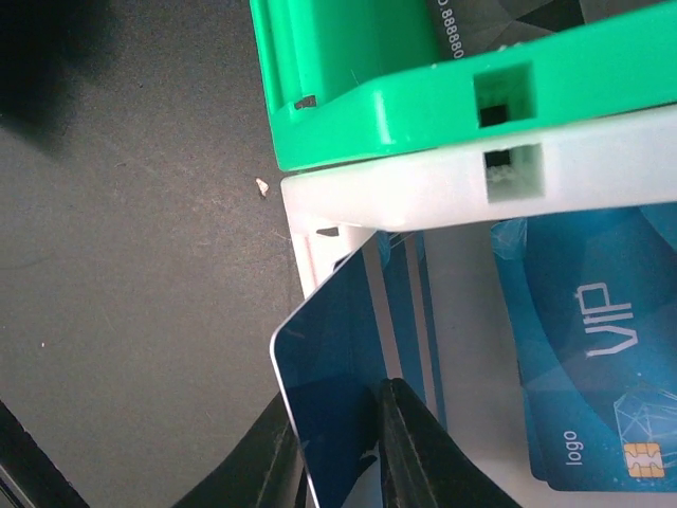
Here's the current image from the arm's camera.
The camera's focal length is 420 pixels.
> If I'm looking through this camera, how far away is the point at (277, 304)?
The depth is 166 mm.
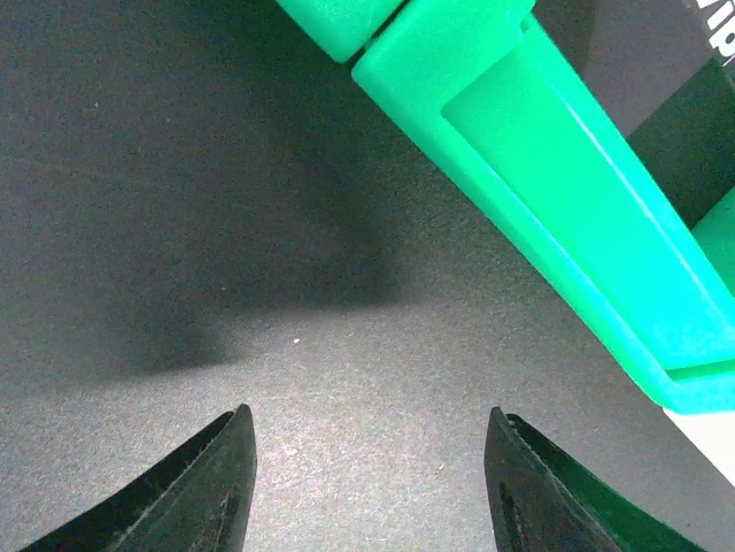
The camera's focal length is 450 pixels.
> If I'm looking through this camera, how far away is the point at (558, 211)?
The depth is 85 mm.
